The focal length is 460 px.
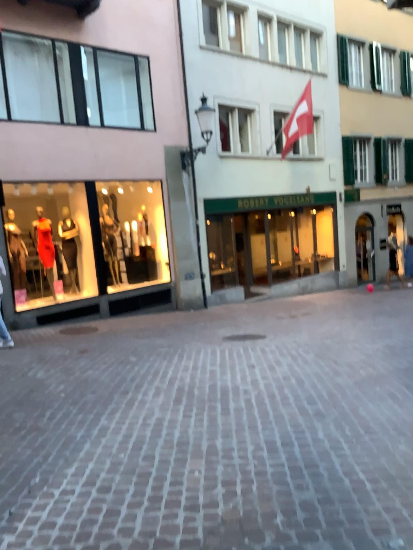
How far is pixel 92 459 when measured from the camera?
120 inches

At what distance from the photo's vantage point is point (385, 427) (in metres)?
3.37

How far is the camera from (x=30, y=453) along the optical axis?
320cm

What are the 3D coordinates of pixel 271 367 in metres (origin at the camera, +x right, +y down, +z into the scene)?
(0.70, 1.05, 4.89)

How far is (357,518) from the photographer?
230 cm

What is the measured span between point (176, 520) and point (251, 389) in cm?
203

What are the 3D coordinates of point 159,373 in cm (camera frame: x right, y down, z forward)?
(-49, 110, 483)

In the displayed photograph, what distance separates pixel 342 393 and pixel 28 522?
274cm

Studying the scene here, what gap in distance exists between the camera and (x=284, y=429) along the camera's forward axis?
3.37 meters

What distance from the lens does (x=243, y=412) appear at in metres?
3.74

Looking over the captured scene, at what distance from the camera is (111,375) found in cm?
480

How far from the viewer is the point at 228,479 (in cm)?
271

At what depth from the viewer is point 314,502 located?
2436 millimetres

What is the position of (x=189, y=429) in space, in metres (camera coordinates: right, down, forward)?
(-0.12, 1.21, 3.45)
